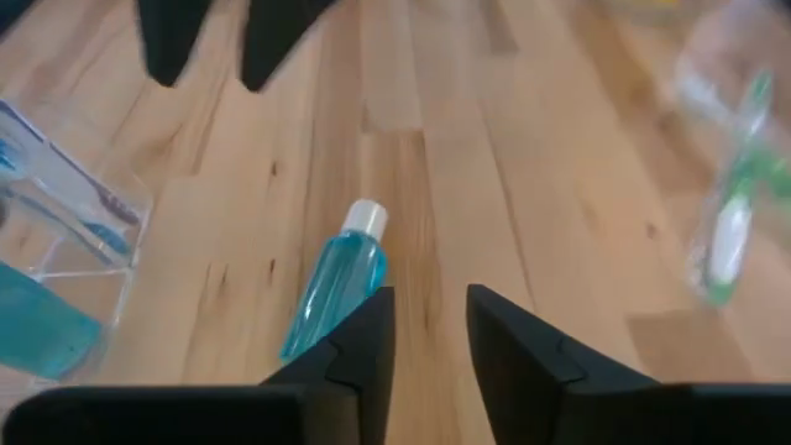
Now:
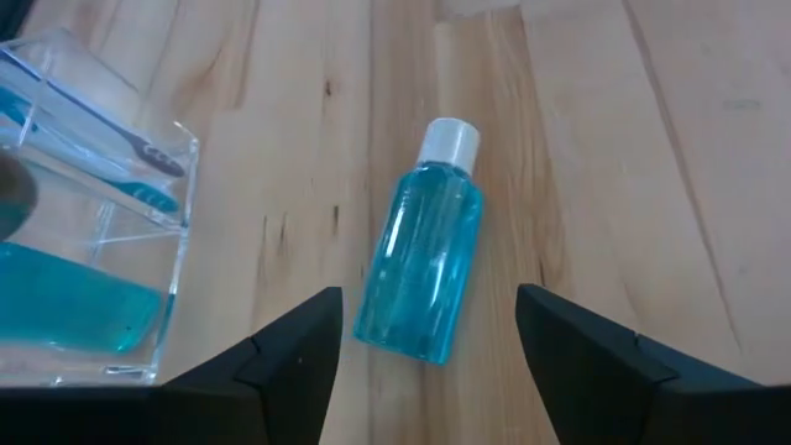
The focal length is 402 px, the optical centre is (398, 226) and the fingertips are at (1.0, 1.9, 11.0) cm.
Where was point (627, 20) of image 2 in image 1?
[491, 154]
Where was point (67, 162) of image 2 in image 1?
[55, 201]
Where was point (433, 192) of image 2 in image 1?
[351, 252]
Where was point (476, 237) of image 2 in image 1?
[380, 288]
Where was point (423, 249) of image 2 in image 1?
[341, 293]
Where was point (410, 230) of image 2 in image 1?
[333, 279]
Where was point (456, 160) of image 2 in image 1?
[370, 230]
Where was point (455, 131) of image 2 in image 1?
[371, 210]
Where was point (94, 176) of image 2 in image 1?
[72, 214]
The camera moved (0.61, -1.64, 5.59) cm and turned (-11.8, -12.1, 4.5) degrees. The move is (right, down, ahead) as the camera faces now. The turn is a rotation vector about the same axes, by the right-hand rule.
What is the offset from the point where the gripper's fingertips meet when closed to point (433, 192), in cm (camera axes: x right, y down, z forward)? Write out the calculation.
Same point in image 1: (351, 252)
Lens distortion: small
With the camera's turn undone = (351, 252) rotated by (11.8, 12.1, -4.5) degrees = (435, 169)
Parallax in y = 169 - 192 = -23 px
Pixels from centre = 169 - 226 = -57 px
Depth = (focal length * move down - pixels from centre * move ahead) / parallax = (402 * (-1.64) - (-57) * 5.59) / (-23) = (-659.28 - (-318.63)) / (-23) = -340.65 / (-23) = 14.8 cm
Right of the camera = (x - centre x) * depth / focal length = (433 - 398) * 14.8 / 402 = 1.3 cm
Down from the camera = (y - centre y) * depth / focal length = (192 - 226) * 14.8 / 402 = -1.3 cm
Offset = (right, down, depth) - fingertips = (1.3, -1.3, 14.8) - (1.0, 1.9, 11.0) = (0.3, -3.2, 3.8) cm
Would closing now pinch that exact spot? no
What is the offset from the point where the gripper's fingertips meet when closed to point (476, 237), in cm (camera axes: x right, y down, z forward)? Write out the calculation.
Same point in image 1: (380, 288)
Lens distortion: small
With the camera's turn undone = (380, 288) rotated by (11.8, 12.1, -4.5) degrees = (467, 203)
Parallax in y = 203 - 237 = -34 px
Pixels from centre = 203 - 226 = -23 px
Depth = (focal length * move down - pixels from centre * move ahead) / parallax = (402 * (-1.64) - (-23) * 5.59) / (-34) = (-659.28 - (-128.57)) / (-34) = -530.71 / (-34) = 15.6 cm
Right of the camera = (x - centre x) * depth / focal length = (476 - 398) * 15.6 / 402 = 3.0 cm
Down from the camera = (y - centre y) * depth / focal length = (237 - 226) * 15.6 / 402 = 0.4 cm
Offset = (right, down, depth) - fingertips = (3.0, 0.4, 15.6) - (1.0, 1.9, 11.0) = (2.0, -1.5, 4.6) cm
Would closing now pinch that exact spot? no
